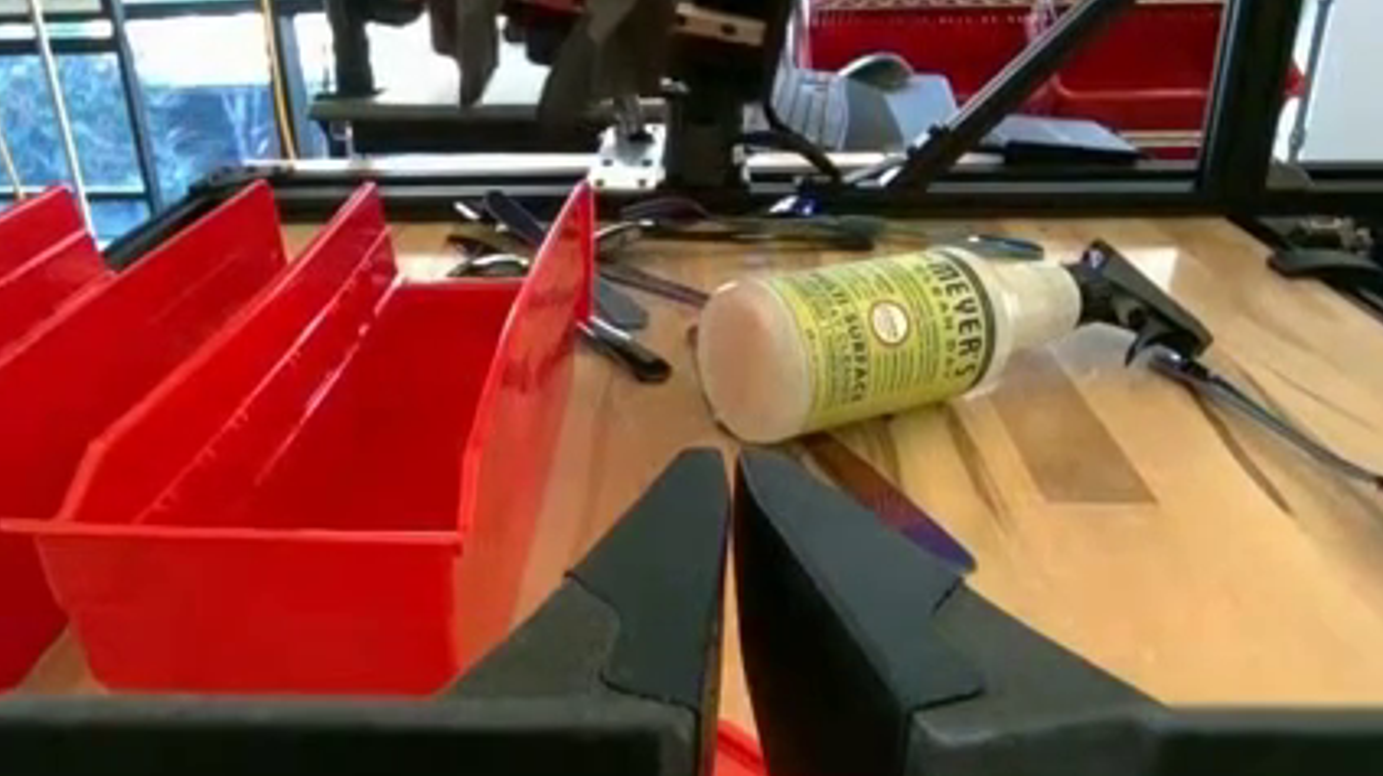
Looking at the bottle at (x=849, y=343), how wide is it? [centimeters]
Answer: Approximately 6.4 cm
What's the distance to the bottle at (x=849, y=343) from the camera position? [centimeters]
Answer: Approximately 44.0 cm
